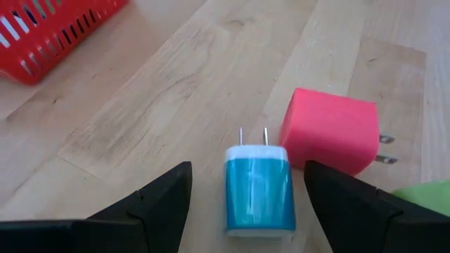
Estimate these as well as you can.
Given that the pink charger seen at 330,135 won't move, must the small teal plug charger seen at 258,178 go left or right to reach it?
[A] left
[B] right
B
Which direction on screen, down or up, brings the pink charger seen at 330,135 to the small teal plug charger seen at 258,178?
[A] up
[B] down
B
